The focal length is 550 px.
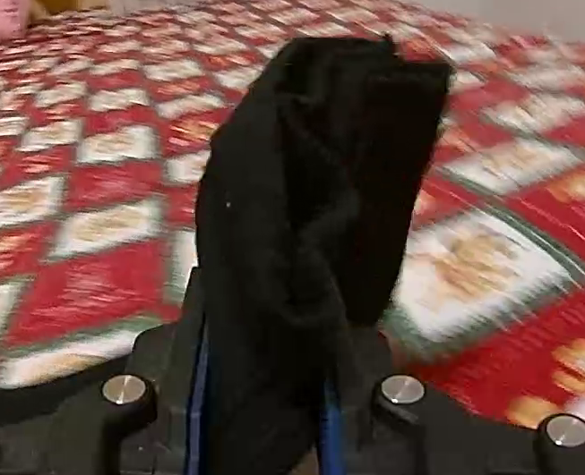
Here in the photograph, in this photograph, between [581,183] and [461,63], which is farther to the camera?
[461,63]

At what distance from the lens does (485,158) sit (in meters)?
0.373

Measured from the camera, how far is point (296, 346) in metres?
0.097

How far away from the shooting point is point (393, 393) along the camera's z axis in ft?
0.271

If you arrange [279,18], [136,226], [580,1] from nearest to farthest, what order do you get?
1. [136,226]
2. [279,18]
3. [580,1]

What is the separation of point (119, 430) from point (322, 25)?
3.194 ft

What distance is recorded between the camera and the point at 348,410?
8.3 cm

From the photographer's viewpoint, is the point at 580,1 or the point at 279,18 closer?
the point at 279,18

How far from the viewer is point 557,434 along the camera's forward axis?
7.1 cm

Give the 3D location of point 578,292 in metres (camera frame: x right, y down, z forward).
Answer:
(0.117, 0.027, 0.206)

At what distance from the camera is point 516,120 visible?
437 millimetres

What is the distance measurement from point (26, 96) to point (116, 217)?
52.4cm

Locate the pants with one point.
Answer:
(322, 184)

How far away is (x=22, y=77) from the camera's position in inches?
36.67

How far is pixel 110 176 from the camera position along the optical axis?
0.485 metres

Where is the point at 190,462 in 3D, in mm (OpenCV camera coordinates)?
(-14, 33, 73)

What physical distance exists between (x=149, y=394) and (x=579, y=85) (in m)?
0.538

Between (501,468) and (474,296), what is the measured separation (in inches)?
6.31
